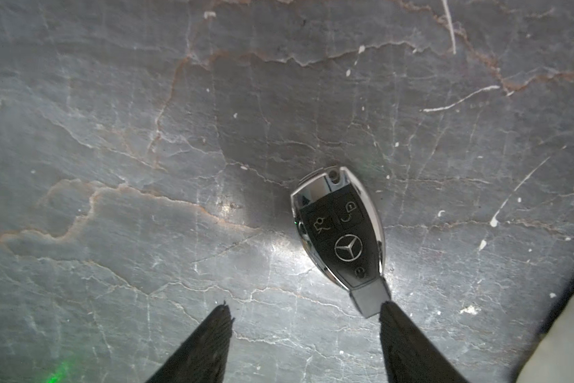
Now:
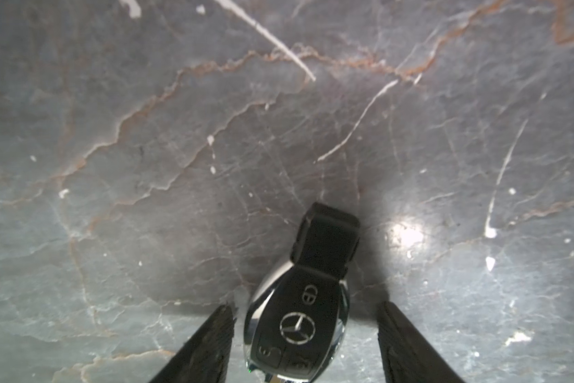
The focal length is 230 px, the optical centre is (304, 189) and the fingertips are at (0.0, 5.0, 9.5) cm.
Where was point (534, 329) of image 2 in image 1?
[482, 307]
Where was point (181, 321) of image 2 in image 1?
[235, 186]
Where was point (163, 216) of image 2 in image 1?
[285, 86]
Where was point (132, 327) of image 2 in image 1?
[184, 170]
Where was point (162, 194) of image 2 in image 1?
[296, 68]
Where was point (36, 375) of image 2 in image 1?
[36, 173]
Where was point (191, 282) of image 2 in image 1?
[269, 154]
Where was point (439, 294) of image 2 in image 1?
[441, 254]
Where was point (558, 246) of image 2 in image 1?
[523, 251]
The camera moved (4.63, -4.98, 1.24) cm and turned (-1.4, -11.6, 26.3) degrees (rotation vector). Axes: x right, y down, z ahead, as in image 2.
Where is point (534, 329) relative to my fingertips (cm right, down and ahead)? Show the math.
Same point in image 1: (482, 307)
Lens distortion: small
Without the rotation = (482, 307) rotated by (1.4, 11.6, -26.3) degrees = (613, 204)
Shift in y = 204 - 329 = -125 px
Pixels from centre = 204 - 189 = 15 px
Depth = (focal length * move down - pixels from centre * move ahead) / shift = (230 * (-4.98) - 15 * 1.24) / (-125) = (-1145.4 - 18.6) / (-125) = -1164 / (-125) = 9.3 cm
Right of the camera: about 9.3 cm
Down from the camera: about 5.3 cm
From the fingertips = (right, down, depth) - fingertips = (9.3, 5.3, 9.3) - (0.0, 5.0, 9.5) = (9.3, 0.3, -0.2) cm
Would the fingertips close on that exact spot? no
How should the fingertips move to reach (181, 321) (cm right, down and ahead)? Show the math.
Same point in image 1: (235, 186)
Lens distortion: small
Without the rotation = (235, 186) rotated by (1.4, 11.6, -26.3) degrees = (286, 200)
Shift in y = 200 - 321 = -121 px
Pixels from centre = 200 - 189 = 11 px
Depth = (focal length * move down - pixels from centre * move ahead) / shift = (230 * (-4.98) - 11 * 1.24) / (-121) = (-1145.4 - 13.64) / (-121) = -1159.04 / (-121) = 9.6 cm
Right of the camera: about -5.1 cm
Down from the camera: about 5.1 cm
From the fingertips = (right, down, depth) - fingertips = (-5.1, 5.1, 9.6) - (0.0, 5.0, 9.5) = (-5.1, 0.1, 0.1) cm
Would the fingertips close on that exact spot? no
